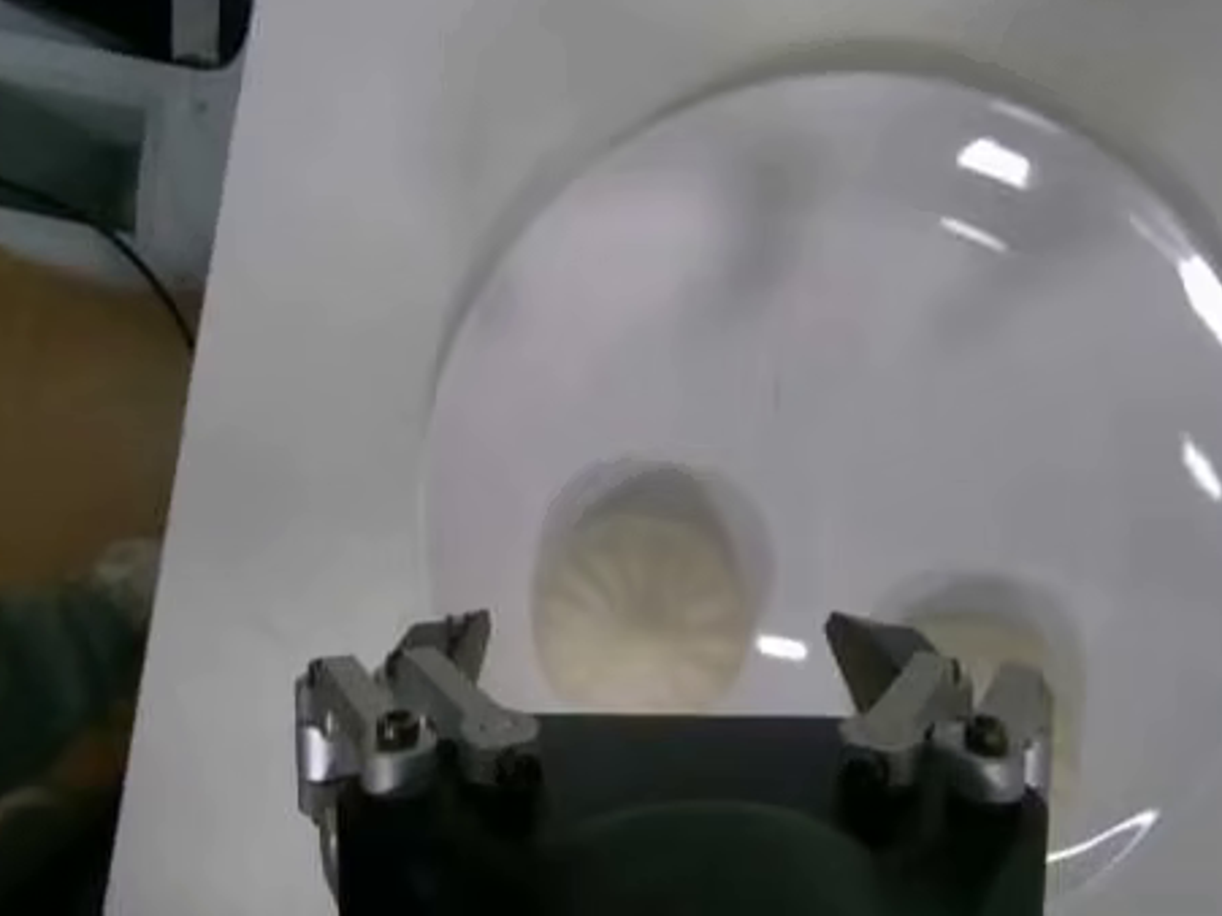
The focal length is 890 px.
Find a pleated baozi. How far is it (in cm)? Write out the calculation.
Position in the image: (651, 584)
Edge pixels: (535, 612), (751, 612)
Size in the image = 751 − 535 = 216 px
Physical size ≈ 8.3 cm
Distance from the camera = focal length × physical size / size in the image = 890 × 8.3 / 216 = 34.2 cm
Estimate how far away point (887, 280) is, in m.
0.333
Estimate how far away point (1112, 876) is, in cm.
34.8
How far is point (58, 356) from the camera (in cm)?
107.8
